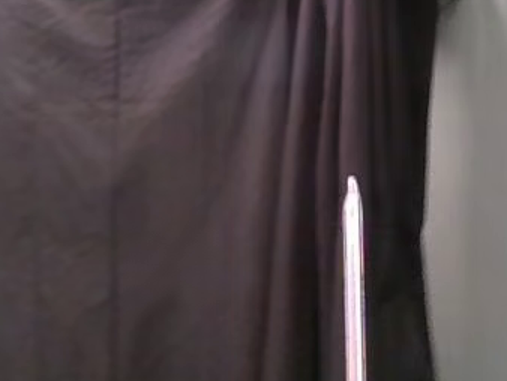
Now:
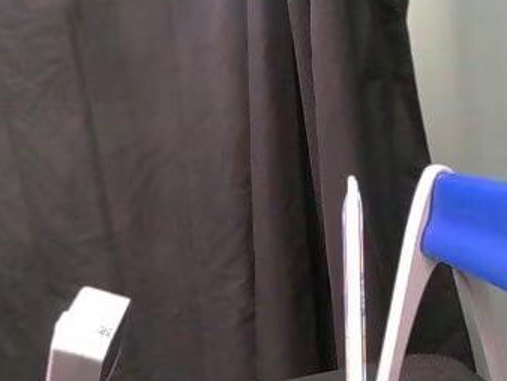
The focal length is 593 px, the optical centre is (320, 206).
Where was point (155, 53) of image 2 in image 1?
[186, 240]
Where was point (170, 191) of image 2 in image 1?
[179, 372]
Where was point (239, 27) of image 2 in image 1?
[268, 229]
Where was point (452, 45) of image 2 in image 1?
[462, 262]
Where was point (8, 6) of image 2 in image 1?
[59, 182]
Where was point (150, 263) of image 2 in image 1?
out of view
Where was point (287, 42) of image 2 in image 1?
[312, 253]
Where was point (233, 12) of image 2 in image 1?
[264, 215]
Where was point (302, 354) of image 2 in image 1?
out of view
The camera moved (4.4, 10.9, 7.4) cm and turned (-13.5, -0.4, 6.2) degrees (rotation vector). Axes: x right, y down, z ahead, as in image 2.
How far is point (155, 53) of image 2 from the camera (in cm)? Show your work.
Same point in image 1: (186, 240)
Lens distortion: small
Without the rotation = (186, 240) rotated by (13.5, 0.4, -6.2) degrees = (186, 114)
Disparity in y = 114 - 53 = 61 px
Pixels from centre = 114 - 206 = -92 px
Depth = (focal length * move down - pixels from centre * move ahead) / disparity = (593 * 10.9 - (-92) * 7.4) / 61 = (6463.7 - (-680.8)) / 61 = 7144.5 / 61 = 117.1 cm
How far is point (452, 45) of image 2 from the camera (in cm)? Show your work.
Same point in image 1: (462, 262)
Lens distortion: small
Without the rotation = (462, 262) rotated by (13.5, 0.4, -6.2) degrees = (465, 106)
Disparity in y = 106 - 45 = 61 px
Pixels from centre = 106 - 206 = -100 px
Depth = (focal length * move down - pixels from centre * move ahead) / disparity = (593 * 10.9 - (-100) * 7.4) / 61 = (6463.7 - (-740)) / 61 = 7203.7 / 61 = 118.1 cm
